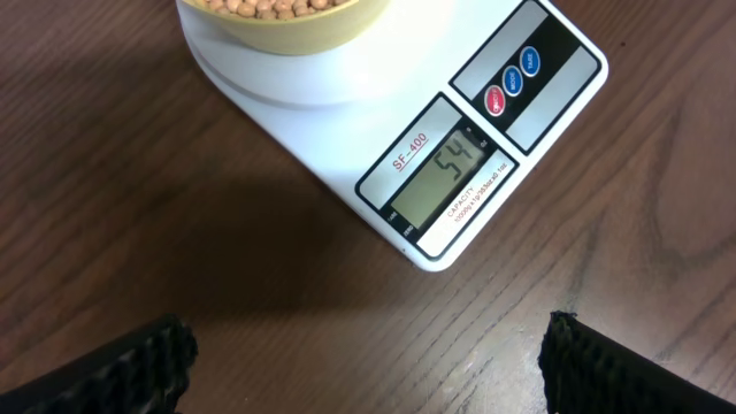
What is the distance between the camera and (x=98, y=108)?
0.211 m

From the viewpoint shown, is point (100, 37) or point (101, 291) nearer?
point (101, 291)

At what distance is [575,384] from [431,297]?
0.110m

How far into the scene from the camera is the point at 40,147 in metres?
0.208

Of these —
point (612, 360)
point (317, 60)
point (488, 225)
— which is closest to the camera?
point (612, 360)

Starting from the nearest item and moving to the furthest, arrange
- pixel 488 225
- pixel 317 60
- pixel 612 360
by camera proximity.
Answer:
pixel 612 360 → pixel 317 60 → pixel 488 225

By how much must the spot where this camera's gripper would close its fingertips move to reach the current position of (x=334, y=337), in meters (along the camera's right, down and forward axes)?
(-0.018, 0.033, 0.096)

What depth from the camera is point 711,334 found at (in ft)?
0.624

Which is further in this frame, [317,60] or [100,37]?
[100,37]

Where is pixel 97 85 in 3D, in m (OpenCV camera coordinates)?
(-0.158, -0.070, 0.213)

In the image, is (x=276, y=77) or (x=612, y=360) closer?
(x=612, y=360)

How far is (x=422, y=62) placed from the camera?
0.621ft

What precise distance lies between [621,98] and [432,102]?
113mm

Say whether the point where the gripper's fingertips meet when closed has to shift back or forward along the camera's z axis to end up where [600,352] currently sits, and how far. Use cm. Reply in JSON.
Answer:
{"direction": "back", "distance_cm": 1.8}

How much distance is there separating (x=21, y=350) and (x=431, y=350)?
0.695ft

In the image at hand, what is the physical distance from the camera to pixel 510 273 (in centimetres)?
19.6

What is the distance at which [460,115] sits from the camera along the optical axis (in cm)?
18.9

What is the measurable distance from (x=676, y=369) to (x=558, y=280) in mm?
73

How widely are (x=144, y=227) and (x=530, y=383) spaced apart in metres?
0.218

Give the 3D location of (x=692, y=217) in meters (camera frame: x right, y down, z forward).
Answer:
(0.173, 0.006, 0.199)

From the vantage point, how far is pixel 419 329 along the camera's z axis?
192 millimetres

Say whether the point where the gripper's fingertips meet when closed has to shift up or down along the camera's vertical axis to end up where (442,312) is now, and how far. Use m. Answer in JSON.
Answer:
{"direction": "down", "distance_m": 0.021}

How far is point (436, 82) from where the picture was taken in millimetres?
189

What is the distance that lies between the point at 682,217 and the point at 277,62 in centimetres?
22.7

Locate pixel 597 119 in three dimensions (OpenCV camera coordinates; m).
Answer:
(0.127, -0.049, 0.208)

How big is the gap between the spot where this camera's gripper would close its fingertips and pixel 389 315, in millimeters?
101

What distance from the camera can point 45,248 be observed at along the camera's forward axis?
19.9 cm
